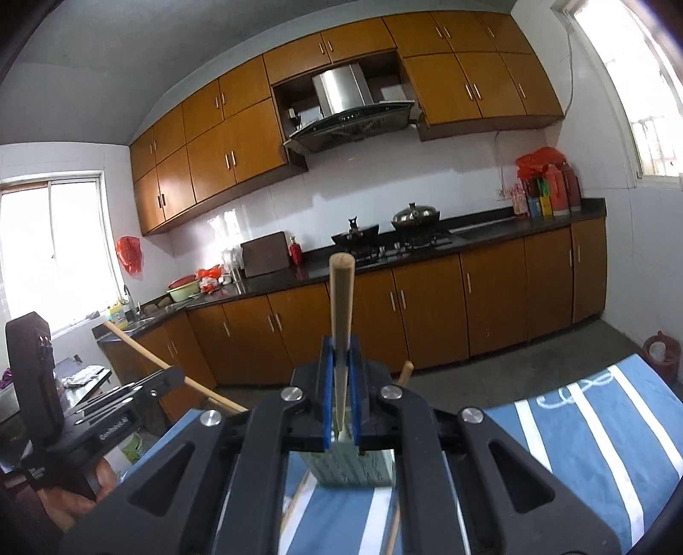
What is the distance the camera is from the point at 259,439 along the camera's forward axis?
0.057 metres

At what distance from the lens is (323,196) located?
1922 mm

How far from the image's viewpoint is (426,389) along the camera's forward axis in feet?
4.529

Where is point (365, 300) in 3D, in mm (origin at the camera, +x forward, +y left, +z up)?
(1464, -140, -125)

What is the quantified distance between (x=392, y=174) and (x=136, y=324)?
216.5cm

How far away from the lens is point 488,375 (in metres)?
1.283

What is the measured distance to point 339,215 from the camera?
76.25 inches

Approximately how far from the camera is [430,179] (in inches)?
68.60

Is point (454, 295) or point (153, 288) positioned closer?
point (454, 295)

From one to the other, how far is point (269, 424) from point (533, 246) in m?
1.608

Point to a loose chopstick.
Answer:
(394, 530)

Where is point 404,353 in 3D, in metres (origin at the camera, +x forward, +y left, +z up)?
(1.505, -0.387, -0.451)

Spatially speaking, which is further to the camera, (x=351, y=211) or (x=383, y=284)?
(x=351, y=211)

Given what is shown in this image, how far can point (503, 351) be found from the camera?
1435mm

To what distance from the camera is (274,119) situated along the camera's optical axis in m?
1.472

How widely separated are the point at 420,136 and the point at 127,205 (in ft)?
8.498

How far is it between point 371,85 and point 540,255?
1710 millimetres

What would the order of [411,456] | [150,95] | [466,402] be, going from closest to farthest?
[411,456] < [466,402] < [150,95]
